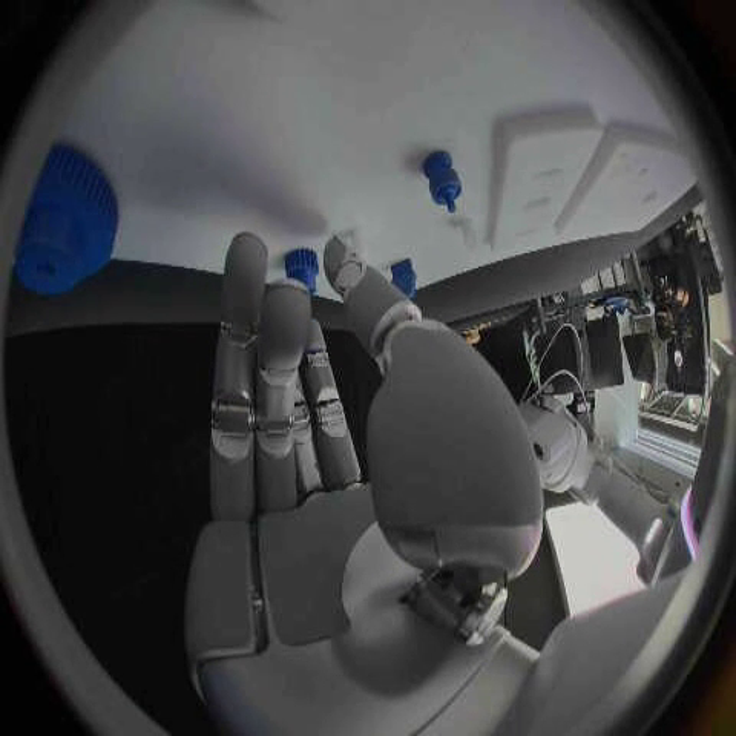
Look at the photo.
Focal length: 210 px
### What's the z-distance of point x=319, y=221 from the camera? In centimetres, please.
I'd estimate 9.8 cm.

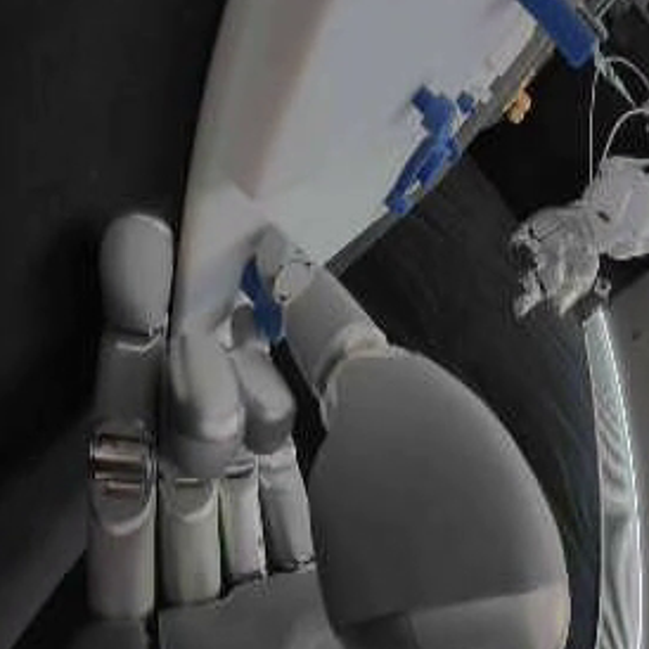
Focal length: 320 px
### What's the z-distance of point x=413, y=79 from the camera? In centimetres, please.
I'd estimate 9.7 cm.

